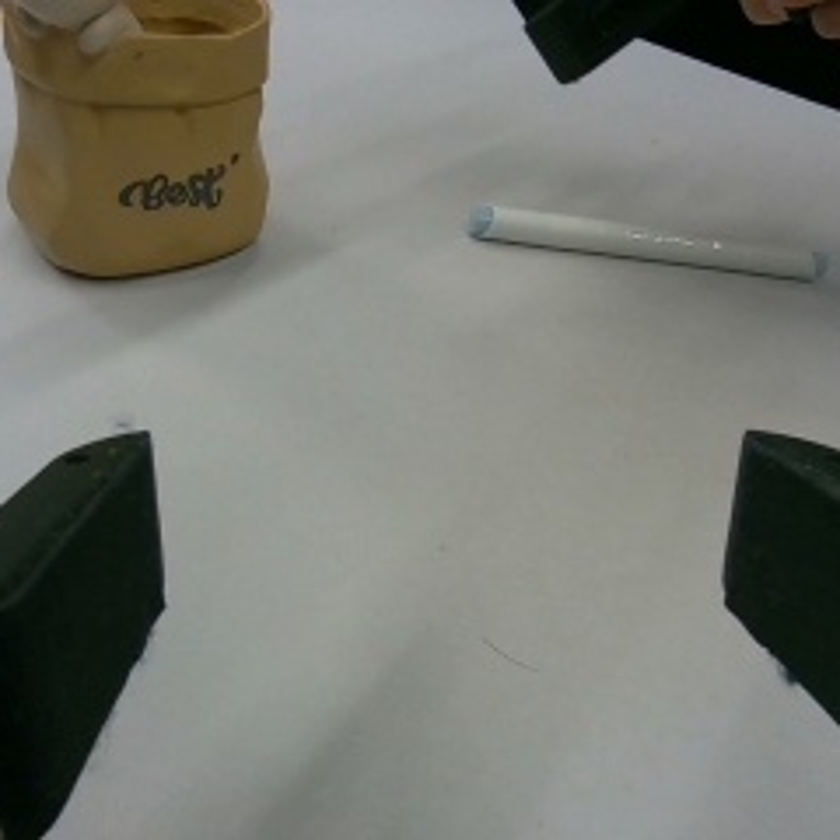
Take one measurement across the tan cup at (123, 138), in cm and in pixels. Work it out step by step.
Physical size ≈ 7.1 cm
Endpoints: (19, 138), (257, 138)
Apparent size = 257 - 19 = 238 px
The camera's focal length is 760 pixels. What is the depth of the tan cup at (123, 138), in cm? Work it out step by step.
Depth = focal length × physical size / apparent size = 760 × 7.1 / 238 = 22.7 cm
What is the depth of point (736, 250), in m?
0.305
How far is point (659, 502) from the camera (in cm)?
21.4
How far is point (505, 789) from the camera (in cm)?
15.1
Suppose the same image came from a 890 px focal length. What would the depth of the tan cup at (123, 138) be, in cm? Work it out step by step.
Depth = focal length × physical size / apparent size = 890 × 7.1 / 238 = 26.6 cm
